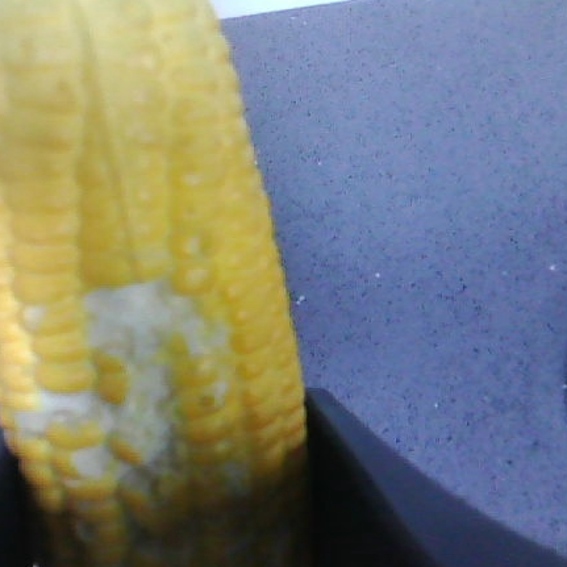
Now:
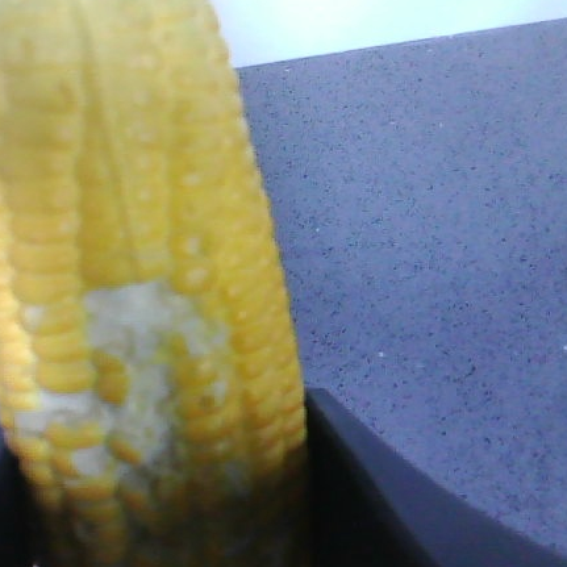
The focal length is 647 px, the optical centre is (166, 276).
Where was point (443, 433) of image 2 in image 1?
[434, 343]
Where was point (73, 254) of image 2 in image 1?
moved
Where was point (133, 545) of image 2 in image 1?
moved
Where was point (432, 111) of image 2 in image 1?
[430, 54]
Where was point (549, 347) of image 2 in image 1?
[536, 267]
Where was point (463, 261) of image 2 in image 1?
[457, 190]
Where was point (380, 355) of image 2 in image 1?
[377, 275]
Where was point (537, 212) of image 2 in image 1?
[528, 146]
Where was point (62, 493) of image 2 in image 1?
moved
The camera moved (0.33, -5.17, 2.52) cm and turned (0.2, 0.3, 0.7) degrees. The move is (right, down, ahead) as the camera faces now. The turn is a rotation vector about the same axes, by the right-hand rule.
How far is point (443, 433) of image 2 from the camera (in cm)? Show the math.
Same point in image 1: (434, 343)
Lens distortion: small
Corrected for the turn = (434, 343) rotated by (-0.2, -0.3, -0.7) degrees = (431, 342)
Shift in y = 342 - 433 = -91 px
Pixels from centre = 342 - 276 = 66 px
Depth = (focal length × move down - pixels from centre × move ahead) / shift = (647 × (-5.17) - 66 × 2.52) / (-91) = (-3344.99 - 166.32) / (-91) = -3511.31 / (-91) = 38.6 cm
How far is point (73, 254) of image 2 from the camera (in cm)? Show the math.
Same point in image 1: it moved, so can't triangulate
Depth ≈ 8.6 cm
